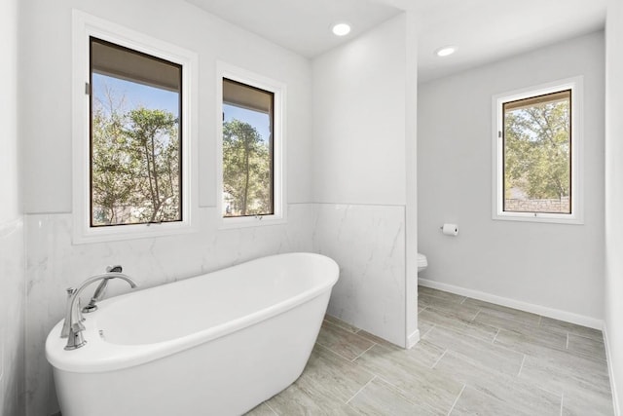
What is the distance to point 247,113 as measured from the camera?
250 centimetres

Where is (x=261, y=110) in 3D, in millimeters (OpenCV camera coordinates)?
(-479, -929, 2590)

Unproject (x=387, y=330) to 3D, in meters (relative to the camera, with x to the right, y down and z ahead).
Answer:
(0.62, 1.00, 2.21)

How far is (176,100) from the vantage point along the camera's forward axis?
2.04 metres

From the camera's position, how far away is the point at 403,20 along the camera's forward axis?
2.06 m

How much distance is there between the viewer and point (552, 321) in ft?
8.08

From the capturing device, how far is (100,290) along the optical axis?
1394mm

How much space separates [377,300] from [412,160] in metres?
1.19

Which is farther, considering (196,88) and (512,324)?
(512,324)

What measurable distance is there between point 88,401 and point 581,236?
3.50 m

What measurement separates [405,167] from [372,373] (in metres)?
1.48

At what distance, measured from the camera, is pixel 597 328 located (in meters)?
2.32

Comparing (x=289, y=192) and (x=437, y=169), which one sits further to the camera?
(x=437, y=169)

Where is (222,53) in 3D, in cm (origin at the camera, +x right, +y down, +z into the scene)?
(-71, -124, 218)

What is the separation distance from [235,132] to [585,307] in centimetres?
346

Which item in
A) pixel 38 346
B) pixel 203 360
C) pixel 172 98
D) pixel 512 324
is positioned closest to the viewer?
pixel 203 360

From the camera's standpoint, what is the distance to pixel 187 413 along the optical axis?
1.21 metres

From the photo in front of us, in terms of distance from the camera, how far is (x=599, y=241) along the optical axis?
2.30 metres

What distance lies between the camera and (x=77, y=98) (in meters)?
1.56

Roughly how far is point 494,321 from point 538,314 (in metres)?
0.53

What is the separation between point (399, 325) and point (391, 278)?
0.37 metres

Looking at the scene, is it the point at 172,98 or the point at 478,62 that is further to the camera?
the point at 478,62

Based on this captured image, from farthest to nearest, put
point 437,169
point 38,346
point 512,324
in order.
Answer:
point 437,169 → point 512,324 → point 38,346
